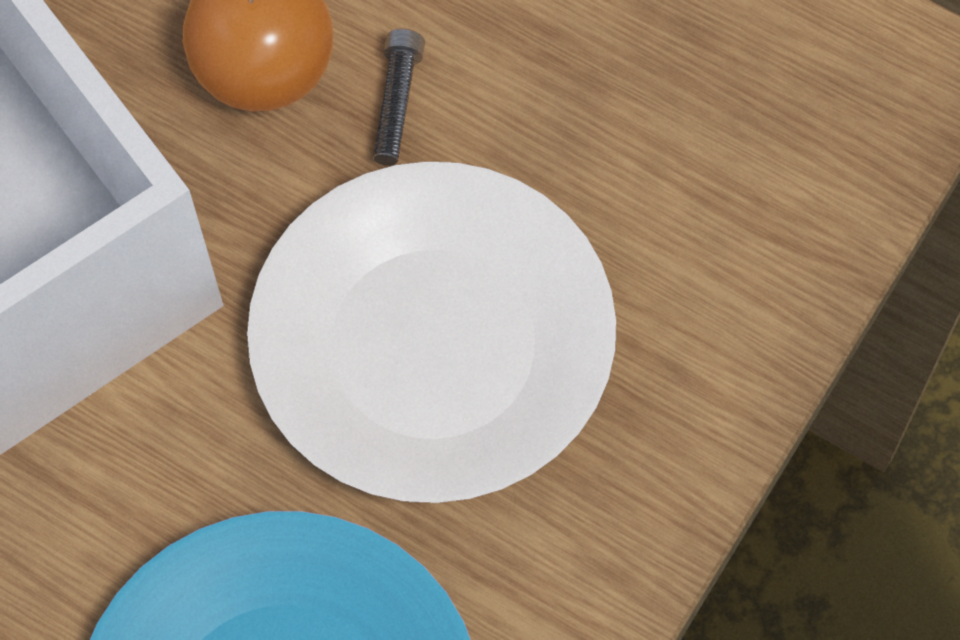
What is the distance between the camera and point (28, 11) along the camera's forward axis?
957mm

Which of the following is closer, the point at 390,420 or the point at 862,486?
the point at 390,420

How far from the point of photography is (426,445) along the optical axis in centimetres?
100.2

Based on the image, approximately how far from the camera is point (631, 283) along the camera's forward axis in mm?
1037

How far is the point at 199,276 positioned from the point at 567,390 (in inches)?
6.63

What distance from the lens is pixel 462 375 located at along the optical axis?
101.6 centimetres

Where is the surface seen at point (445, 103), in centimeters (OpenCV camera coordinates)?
(-1.6, -10.2, 107.3)

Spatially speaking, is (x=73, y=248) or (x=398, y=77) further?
(x=398, y=77)

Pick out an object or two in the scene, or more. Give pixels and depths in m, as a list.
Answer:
- bolt [397,91]: 1.059 m

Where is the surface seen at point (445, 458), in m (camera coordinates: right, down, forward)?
(-0.015, 0.060, 0.995)

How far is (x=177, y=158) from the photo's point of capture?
1064 mm

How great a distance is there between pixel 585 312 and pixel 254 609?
19.5 cm

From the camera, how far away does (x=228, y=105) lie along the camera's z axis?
3.525ft

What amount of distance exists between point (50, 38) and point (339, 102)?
16.7 centimetres

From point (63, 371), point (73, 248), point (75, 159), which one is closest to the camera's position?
point (73, 248)

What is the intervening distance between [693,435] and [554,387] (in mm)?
65

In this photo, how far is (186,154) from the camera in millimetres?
1065

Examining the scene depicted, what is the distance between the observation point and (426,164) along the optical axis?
103.6 centimetres
